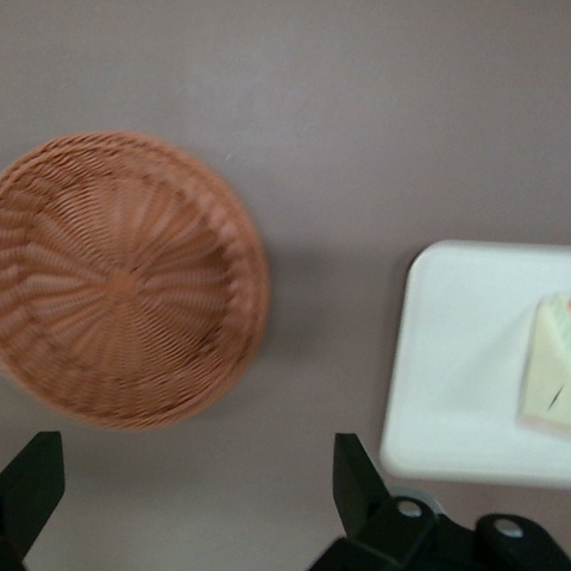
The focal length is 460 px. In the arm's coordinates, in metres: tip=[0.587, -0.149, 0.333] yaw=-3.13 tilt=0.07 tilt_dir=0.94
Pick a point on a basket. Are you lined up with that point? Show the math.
Basket: pixel (118, 286)
Spot straight below the gripper: (235, 276)
Offset right in the image: about -0.123 m
Offset up in the image: about -0.014 m
Image right, in the arm's axes = (cos(yaw), sin(yaw)) = (cos(-3.13), sin(-3.13)) = (-1.000, -0.012)
Image up, in the arm's axes = (-sin(yaw), cos(yaw)) = (0.012, -1.000)
Move = offset right * image right + offset up * image up = -0.123 * (-1.000, -0.012) + (-0.014) * (0.012, -1.000) = (0.123, 0.015) m
Goal = tip + move = (0.587, -0.149) + (0.123, 0.015) = (0.710, -0.134) m
Distance to move = sqrt(0.123^2 + 0.015^2) = 0.124 m
Lined up (within 0.02 m)? 0.124 >= 0.02, so no
